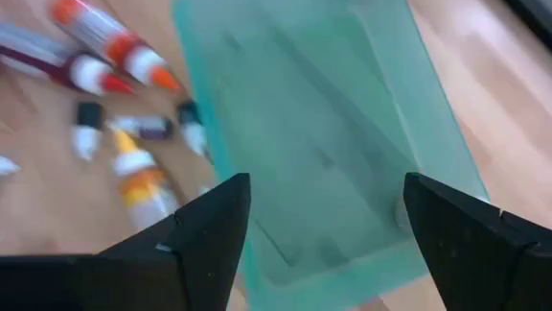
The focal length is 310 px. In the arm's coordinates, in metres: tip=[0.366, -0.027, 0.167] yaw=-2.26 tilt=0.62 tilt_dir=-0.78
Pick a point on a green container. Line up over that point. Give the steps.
Green container: at (327, 113)
Going straight down, the gripper lands at: (304, 208)
Offset right in the image: about 0.021 m
Offset up in the image: about 0.087 m
Image right, in the arm's axes = (cos(yaw), sin(yaw)) = (cos(-2.26), sin(-2.26)) = (-0.636, -0.772)
Image up, in the arm's axes = (-sin(yaw), cos(yaw)) = (0.772, -0.636)
Move = offset right * image right + offset up * image up = 0.021 * (-0.636, -0.772) + 0.087 * (0.772, -0.636) = (0.054, -0.072) m
Target = tip + move = (0.366, -0.027) + (0.054, -0.072) = (0.420, -0.099) m
Distance to move = sqrt(0.054^2 + (-0.072)^2) = 0.090 m
Lined up before the move (within 0.02 m)? 0.090 >= 0.02, so no
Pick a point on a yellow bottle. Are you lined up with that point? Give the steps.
Yellow bottle: at (148, 195)
Going straight down, the gripper lands at: (304, 208)
Offset right in the image: about -0.119 m
Offset up in the image: about 0.007 m
Image right, in the arm's axes = (cos(yaw), sin(yaw)) = (cos(-2.26), sin(-2.26)) = (-0.636, -0.772)
Image up, in the arm's axes = (-sin(yaw), cos(yaw)) = (0.772, -0.636)
Move = offset right * image right + offset up * image up = -0.119 * (-0.636, -0.772) + 0.007 * (0.772, -0.636) = (0.081, 0.087) m
Target = tip + move = (0.366, -0.027) + (0.081, 0.087) = (0.447, 0.060) m
Distance to move = sqrt(0.081^2 + 0.087^2) = 0.119 m
Lined up (within 0.02 m)? 0.119 >= 0.02, so no
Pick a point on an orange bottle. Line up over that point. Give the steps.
Orange bottle: at (81, 19)
Going straight down, the gripper lands at: (304, 208)
Offset right in the image: about -0.188 m
Offset up in the image: about 0.148 m
Image right, in the arm's axes = (cos(yaw), sin(yaw)) = (cos(-2.26), sin(-2.26)) = (-0.636, -0.772)
Image up, in the arm's axes = (-sin(yaw), cos(yaw)) = (0.772, -0.636)
Move = offset right * image right + offset up * image up = -0.188 * (-0.636, -0.772) + 0.148 * (0.772, -0.636) = (0.234, 0.051) m
Target = tip + move = (0.366, -0.027) + (0.234, 0.051) = (0.600, 0.024) m
Distance to move = sqrt(0.234^2 + 0.051^2) = 0.239 m
Lined up before the move (within 0.02 m)? 0.239 >= 0.02, so no
